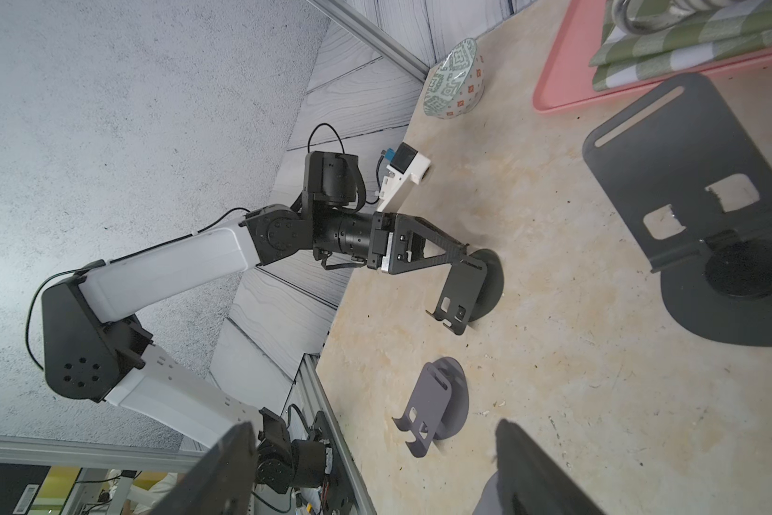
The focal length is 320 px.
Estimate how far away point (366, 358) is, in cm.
53.3
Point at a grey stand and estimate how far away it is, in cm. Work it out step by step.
Location: (440, 398)
Opposite edges: (411, 394), (463, 424)
Size in pixels = sqrt((463 - 411)^2 + (424 - 394)^2) = 60 px
Actual size ≈ 6.7 cm
Depth = focal length * actual size / size in pixels = 320 * 6.7 / 60 = 35.7 cm
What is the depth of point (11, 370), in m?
0.584
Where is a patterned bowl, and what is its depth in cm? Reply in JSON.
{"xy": [452, 96], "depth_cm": 46.3}
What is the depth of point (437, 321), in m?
0.411
